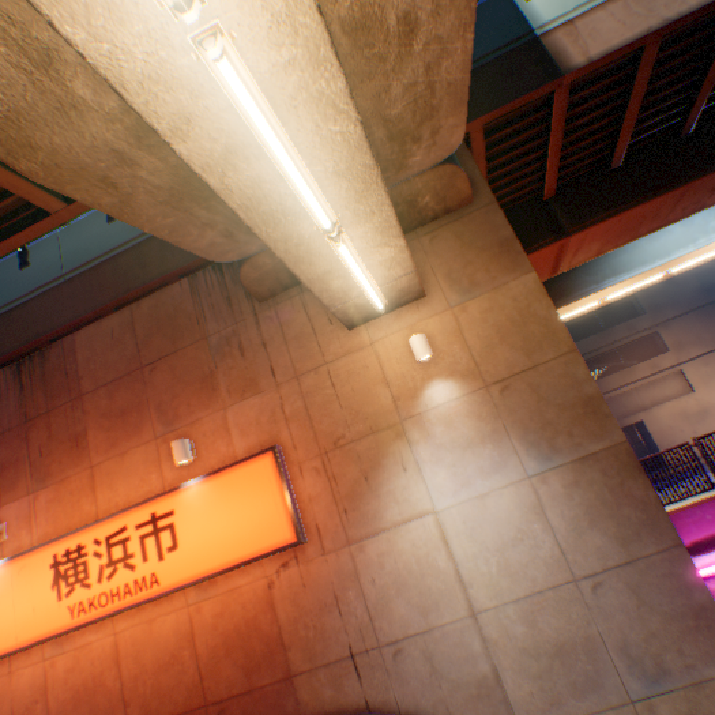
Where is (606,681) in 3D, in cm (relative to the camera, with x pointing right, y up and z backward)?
(329, -427, -544)

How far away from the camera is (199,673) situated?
7.07 metres

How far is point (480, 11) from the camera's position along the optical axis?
894 cm

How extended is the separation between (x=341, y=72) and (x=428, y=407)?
4.90m

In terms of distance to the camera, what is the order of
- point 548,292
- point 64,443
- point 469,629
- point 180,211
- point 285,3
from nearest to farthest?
point 285,3
point 180,211
point 469,629
point 64,443
point 548,292

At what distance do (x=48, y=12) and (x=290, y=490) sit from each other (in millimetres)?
6294

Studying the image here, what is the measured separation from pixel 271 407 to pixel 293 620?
3.46m

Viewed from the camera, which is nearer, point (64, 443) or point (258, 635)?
point (258, 635)

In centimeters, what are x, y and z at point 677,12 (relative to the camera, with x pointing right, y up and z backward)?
(578, 620, -771)

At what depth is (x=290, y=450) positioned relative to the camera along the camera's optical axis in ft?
25.0

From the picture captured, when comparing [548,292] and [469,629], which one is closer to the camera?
[469,629]

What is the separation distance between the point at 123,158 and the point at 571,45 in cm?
835

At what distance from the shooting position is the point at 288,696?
21.6ft

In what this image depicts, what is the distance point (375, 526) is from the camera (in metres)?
6.85

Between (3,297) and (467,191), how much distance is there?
35.6 ft

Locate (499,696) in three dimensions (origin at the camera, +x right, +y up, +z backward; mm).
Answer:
(1957, -4665, -5757)

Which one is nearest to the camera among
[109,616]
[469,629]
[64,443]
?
[469,629]

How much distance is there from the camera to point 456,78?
512 centimetres

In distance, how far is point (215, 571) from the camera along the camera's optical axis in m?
7.24

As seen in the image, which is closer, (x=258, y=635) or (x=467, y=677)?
(x=467, y=677)

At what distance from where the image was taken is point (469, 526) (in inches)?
253

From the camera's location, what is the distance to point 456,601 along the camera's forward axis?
6.22m

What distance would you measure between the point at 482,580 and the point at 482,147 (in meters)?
8.15
